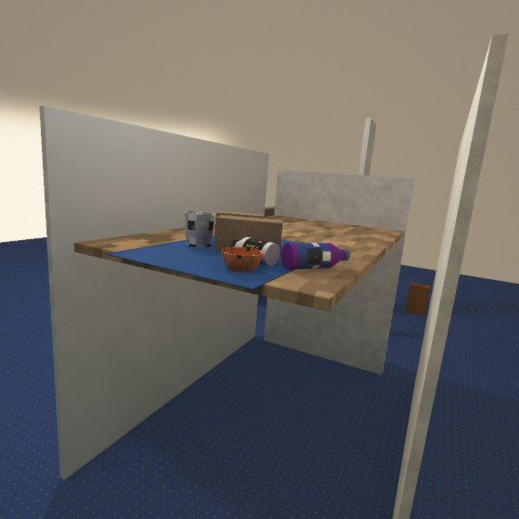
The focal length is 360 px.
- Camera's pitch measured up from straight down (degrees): 77
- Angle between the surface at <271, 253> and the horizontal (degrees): 89
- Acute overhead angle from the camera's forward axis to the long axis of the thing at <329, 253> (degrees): 66
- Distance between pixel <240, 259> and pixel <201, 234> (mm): 297
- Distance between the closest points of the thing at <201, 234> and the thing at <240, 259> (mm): 205
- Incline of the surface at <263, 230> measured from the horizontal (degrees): 90
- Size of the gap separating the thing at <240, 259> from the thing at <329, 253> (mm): 64
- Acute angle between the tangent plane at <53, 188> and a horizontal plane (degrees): 90
